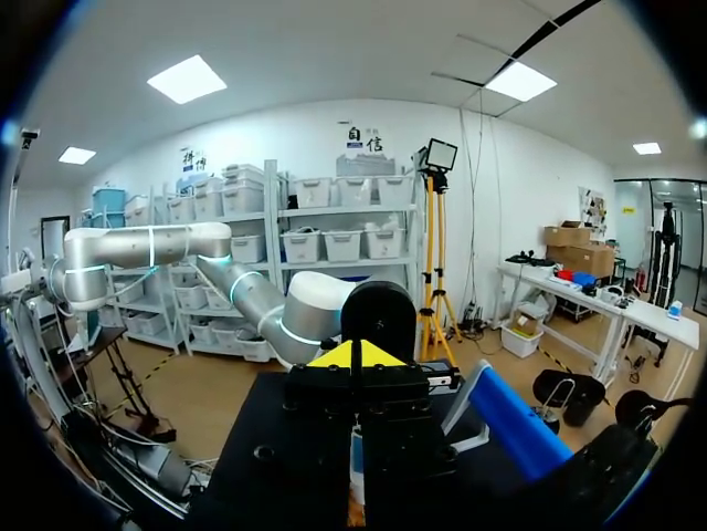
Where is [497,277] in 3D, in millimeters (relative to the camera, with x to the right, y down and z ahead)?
(1738, 230, 2537)

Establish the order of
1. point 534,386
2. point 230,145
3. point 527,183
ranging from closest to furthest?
point 534,386, point 230,145, point 527,183

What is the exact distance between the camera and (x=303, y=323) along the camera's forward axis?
339mm

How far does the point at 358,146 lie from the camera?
219.9cm

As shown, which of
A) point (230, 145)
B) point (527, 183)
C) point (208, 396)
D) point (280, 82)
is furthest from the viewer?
point (527, 183)

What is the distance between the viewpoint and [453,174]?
2311 mm

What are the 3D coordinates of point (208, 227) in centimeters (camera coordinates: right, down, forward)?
(-39.1, -8.1, 51.3)

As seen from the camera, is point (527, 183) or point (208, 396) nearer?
point (208, 396)

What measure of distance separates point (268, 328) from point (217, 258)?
10.70 inches

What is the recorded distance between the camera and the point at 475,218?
2.403 metres

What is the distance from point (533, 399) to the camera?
1.122 meters

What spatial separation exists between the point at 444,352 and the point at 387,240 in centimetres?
123.9

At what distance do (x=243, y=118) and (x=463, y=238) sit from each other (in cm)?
283.2

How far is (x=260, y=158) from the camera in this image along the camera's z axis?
84.23 inches

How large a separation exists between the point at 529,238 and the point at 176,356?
4527 mm

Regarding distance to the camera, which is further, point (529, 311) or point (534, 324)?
point (529, 311)

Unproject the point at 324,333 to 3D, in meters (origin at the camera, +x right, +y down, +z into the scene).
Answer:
(-0.053, 0.115, 0.345)

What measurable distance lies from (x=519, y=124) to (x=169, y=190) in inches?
184.64

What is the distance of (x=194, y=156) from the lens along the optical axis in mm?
2053

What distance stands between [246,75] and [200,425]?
2.783 metres

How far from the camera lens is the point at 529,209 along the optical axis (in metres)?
2.447

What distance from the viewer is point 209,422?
3.544 ft

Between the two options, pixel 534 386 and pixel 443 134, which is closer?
pixel 534 386
